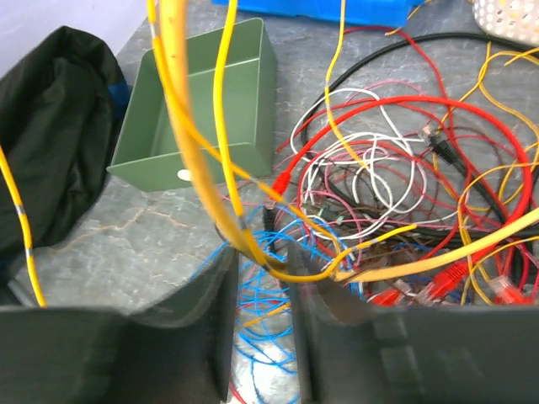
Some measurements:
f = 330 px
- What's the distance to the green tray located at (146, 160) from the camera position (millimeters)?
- Estimated at 358 millimeters.
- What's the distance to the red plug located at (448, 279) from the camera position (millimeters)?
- Estimated at 250 millimeters.
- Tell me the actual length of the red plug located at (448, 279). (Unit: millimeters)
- It measures roughly 46 millimeters.
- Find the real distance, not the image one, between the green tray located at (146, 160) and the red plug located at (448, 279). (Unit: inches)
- About 12.2 inches.
